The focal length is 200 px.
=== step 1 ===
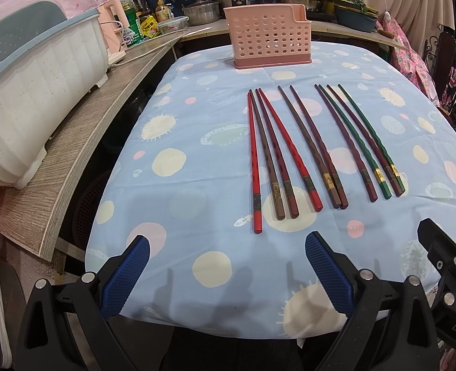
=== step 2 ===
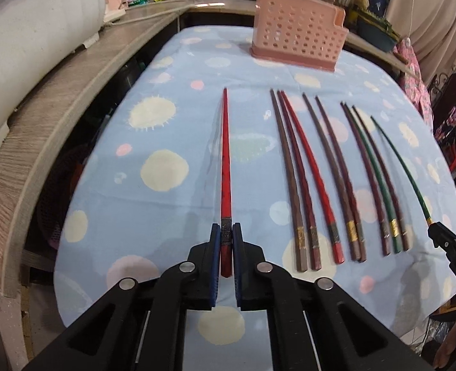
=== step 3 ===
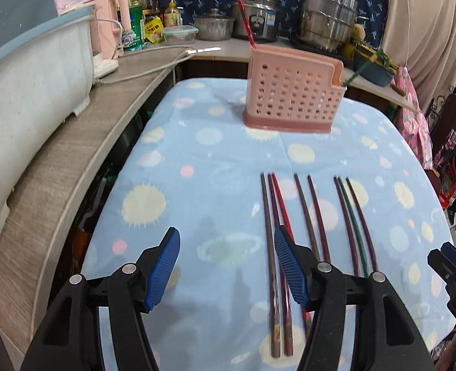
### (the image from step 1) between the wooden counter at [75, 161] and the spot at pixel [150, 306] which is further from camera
the wooden counter at [75, 161]

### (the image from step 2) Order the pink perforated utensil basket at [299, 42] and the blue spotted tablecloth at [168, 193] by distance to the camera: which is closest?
the blue spotted tablecloth

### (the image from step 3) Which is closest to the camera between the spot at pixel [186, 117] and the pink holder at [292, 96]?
the pink holder at [292, 96]

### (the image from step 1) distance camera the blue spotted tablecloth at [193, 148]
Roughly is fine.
around 25 cm

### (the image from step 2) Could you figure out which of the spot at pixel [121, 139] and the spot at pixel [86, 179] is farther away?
the spot at pixel [121, 139]

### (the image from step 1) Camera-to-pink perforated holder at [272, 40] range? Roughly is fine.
around 32 cm

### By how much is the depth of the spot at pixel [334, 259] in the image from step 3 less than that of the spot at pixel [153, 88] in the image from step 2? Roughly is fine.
4 cm

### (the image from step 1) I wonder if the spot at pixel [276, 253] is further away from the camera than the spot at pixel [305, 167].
nope

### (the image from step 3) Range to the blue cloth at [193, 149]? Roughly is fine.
around 30 cm

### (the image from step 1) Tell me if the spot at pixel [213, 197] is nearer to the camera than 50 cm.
yep

